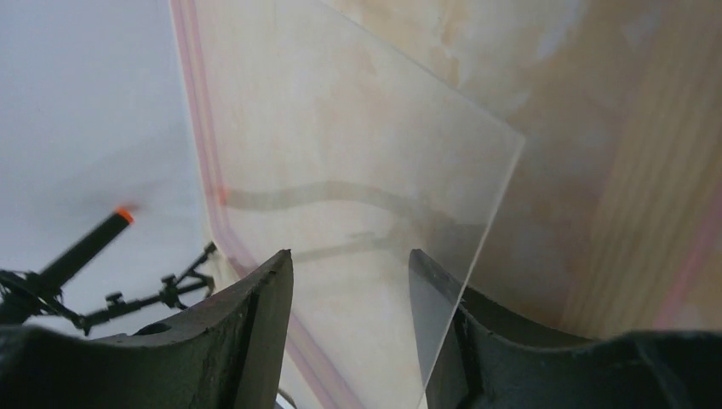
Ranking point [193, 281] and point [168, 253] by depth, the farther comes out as point [168, 253].
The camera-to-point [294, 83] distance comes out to 8.7 inches.
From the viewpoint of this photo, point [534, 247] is 4.3 inches away.
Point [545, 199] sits 4.1 inches from the camera.
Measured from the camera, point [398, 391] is 7.9 inches away.
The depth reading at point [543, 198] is 4.1 inches.
